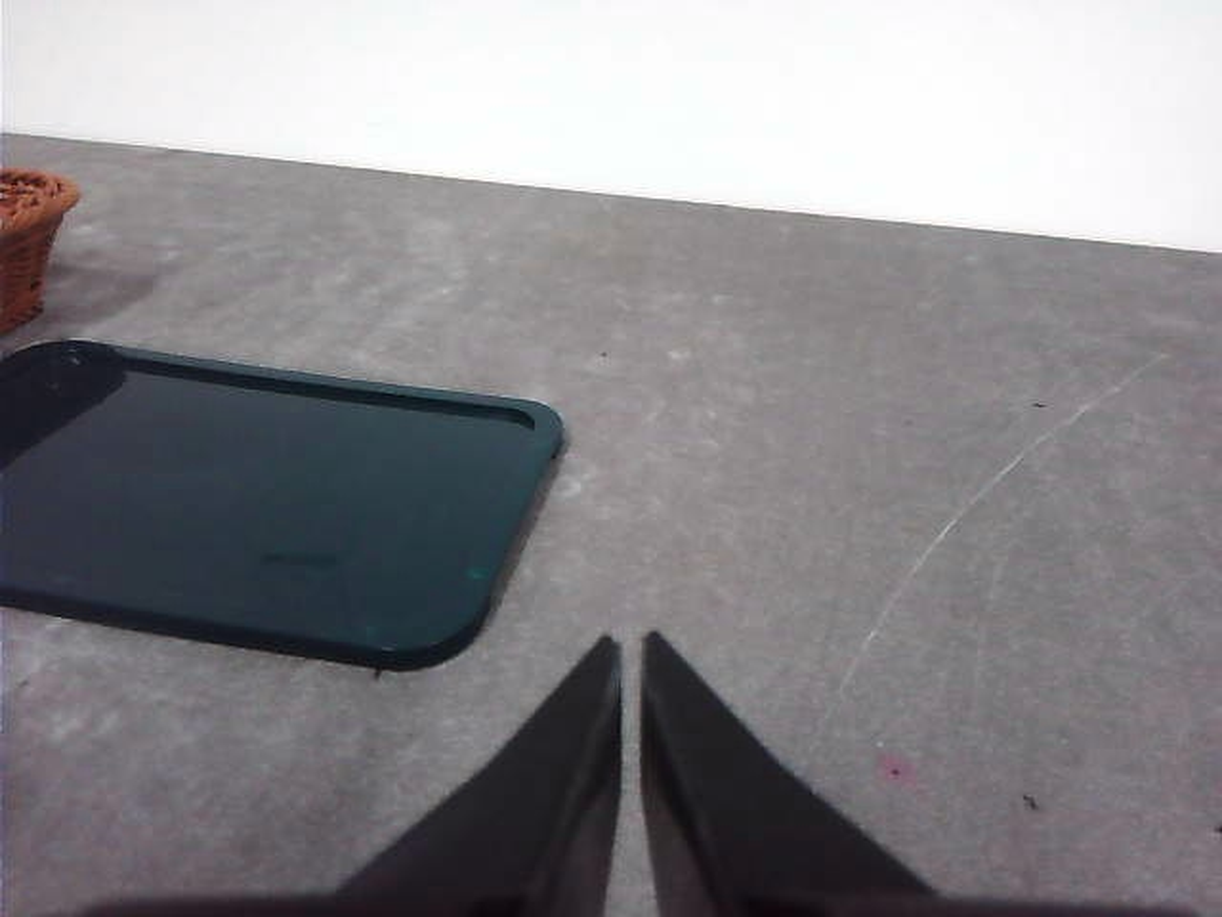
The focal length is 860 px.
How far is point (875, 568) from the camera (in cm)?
32.6
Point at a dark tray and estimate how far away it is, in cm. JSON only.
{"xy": [302, 514], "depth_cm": 32.9}
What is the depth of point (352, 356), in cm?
44.6
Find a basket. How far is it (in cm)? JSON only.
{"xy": [35, 199], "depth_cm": 43.9}
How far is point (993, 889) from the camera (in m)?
0.22
